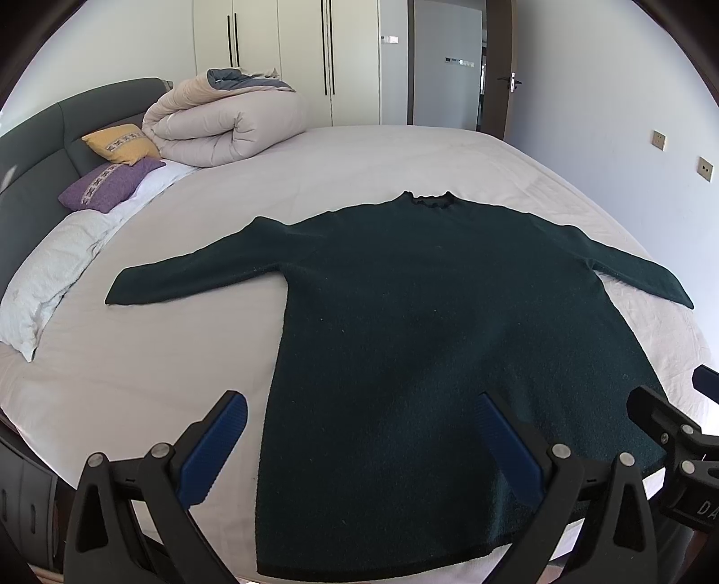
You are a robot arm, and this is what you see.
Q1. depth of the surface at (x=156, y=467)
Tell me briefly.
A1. Around 5.1 cm.

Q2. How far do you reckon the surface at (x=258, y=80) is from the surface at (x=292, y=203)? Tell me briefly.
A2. They're about 93.6 cm apart.

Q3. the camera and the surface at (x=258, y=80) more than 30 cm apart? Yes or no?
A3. Yes

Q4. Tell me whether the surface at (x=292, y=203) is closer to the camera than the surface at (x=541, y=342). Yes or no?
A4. No

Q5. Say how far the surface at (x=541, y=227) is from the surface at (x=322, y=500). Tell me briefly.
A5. About 53.0 cm, straight-line.

